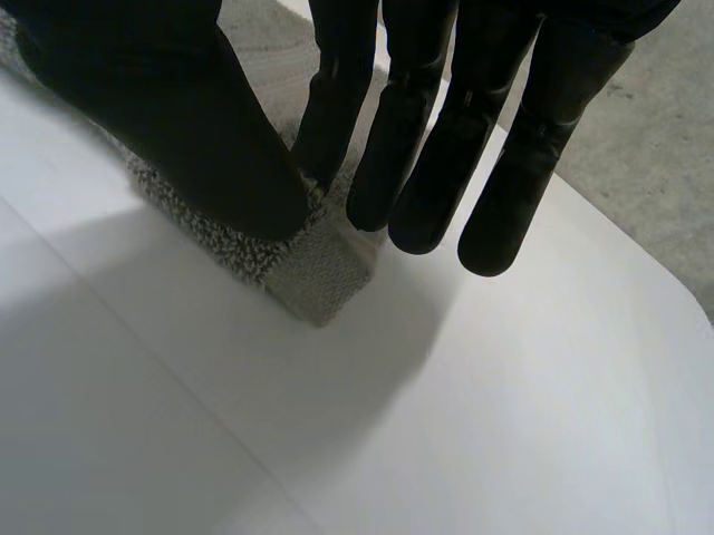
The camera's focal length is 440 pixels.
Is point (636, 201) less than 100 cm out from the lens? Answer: yes
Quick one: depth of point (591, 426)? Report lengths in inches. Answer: around 7.3 in
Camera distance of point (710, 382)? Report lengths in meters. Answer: around 0.312 m
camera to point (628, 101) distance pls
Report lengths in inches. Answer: around 19.0 in
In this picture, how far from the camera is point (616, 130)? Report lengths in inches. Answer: around 19.6 in
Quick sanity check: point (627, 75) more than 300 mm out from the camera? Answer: yes
